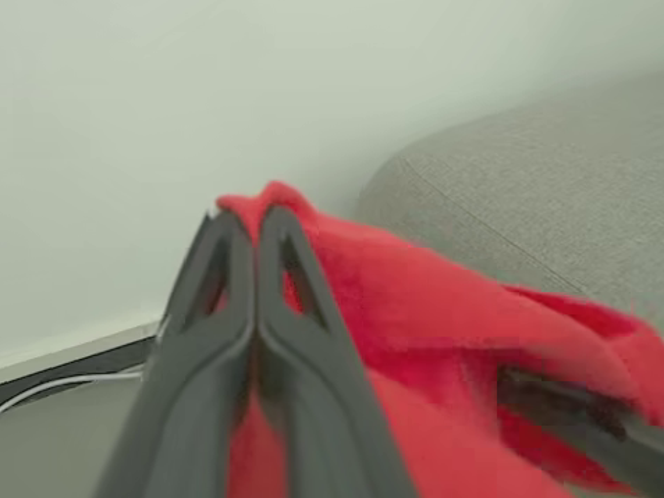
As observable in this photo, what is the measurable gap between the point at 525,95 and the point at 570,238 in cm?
40.3

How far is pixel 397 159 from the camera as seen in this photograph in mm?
647

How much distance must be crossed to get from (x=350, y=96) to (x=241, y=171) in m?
0.142

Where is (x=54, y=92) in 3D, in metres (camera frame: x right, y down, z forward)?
(-0.227, -0.129, 0.533)

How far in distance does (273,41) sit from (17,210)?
282mm

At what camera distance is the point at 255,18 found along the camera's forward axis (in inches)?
23.86

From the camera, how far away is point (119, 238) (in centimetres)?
65.8

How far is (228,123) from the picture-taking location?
0.656 metres

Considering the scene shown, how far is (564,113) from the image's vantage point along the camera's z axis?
687 millimetres

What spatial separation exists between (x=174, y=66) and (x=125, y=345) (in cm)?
31.6

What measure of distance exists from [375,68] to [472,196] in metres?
0.214

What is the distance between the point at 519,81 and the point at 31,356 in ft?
2.137

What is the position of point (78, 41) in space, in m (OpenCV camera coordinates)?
(-0.203, -0.167, 0.520)

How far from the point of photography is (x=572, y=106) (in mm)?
711

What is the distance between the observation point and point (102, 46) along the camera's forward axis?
1.753 feet

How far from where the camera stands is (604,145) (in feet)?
2.062

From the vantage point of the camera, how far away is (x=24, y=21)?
0.486 m

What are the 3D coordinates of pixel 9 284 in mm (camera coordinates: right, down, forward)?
(-302, 35, 612)
